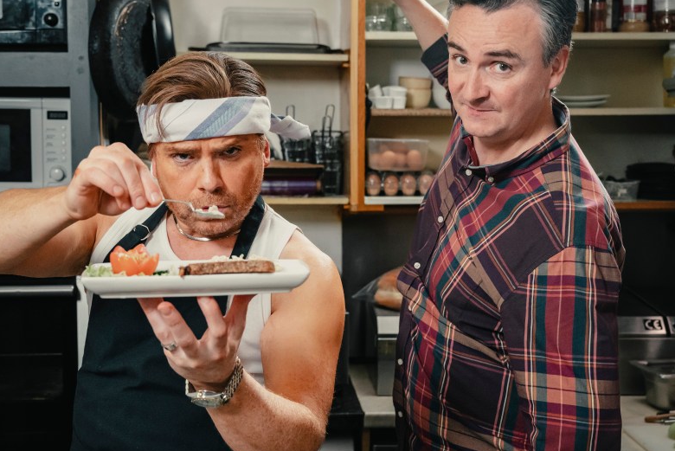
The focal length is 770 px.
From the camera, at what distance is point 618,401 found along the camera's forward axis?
163 centimetres

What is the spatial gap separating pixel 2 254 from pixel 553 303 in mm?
1126

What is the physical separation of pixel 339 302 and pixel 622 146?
90.7 inches

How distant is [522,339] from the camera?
1628 mm

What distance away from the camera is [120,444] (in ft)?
5.36

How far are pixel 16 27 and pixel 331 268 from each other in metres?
1.45

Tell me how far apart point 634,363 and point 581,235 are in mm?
1675

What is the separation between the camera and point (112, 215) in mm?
1533

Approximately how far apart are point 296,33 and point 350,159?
699mm

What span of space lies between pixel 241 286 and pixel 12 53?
5.49 ft

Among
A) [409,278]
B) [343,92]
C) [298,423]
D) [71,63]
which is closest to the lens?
[298,423]

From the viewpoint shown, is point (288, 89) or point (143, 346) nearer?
point (143, 346)

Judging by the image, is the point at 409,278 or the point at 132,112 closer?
the point at 409,278

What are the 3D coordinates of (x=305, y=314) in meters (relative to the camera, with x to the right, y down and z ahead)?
(-0.07, 0.19, 1.66)

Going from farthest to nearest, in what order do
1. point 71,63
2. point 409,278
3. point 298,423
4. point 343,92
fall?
point 343,92, point 71,63, point 409,278, point 298,423

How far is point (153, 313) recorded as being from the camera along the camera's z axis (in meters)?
1.19

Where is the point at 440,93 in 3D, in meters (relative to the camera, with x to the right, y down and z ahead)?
(0.43, -0.55, 3.21)

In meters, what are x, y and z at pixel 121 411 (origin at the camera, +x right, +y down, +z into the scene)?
(-0.46, 0.40, 1.65)

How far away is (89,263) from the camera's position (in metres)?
1.83

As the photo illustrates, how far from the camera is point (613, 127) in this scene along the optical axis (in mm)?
3541

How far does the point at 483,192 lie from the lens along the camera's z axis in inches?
72.9

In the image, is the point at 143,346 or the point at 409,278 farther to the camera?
the point at 409,278

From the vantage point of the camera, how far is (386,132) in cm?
348
